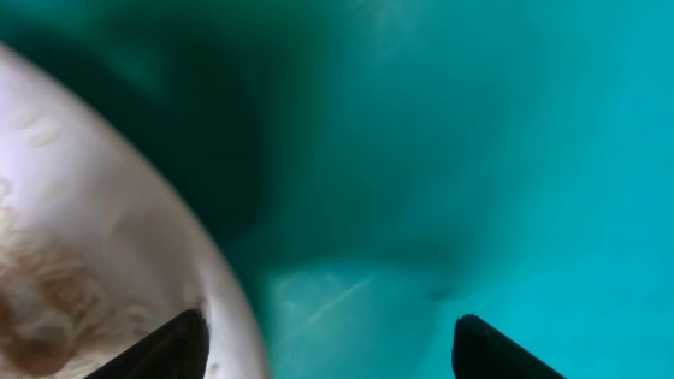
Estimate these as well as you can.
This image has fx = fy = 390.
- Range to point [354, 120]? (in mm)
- 87 mm.
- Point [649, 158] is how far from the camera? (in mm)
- 102 mm.
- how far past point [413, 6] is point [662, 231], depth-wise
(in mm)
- 30 mm.
